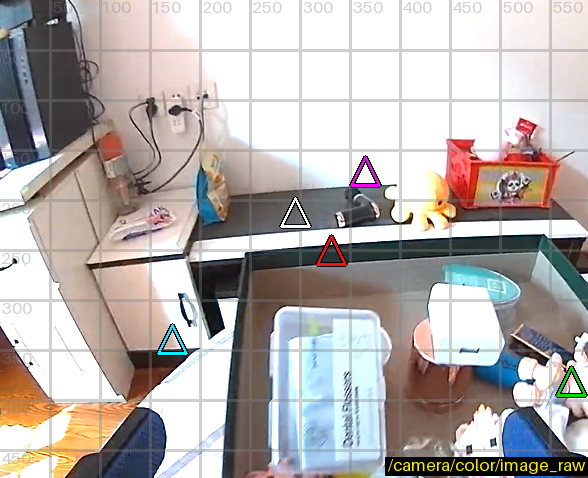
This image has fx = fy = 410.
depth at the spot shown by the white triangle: 1.197 m.
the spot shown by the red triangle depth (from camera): 0.339 m.
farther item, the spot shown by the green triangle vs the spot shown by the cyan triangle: The spot shown by the cyan triangle.
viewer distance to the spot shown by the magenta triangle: 1.326 m.
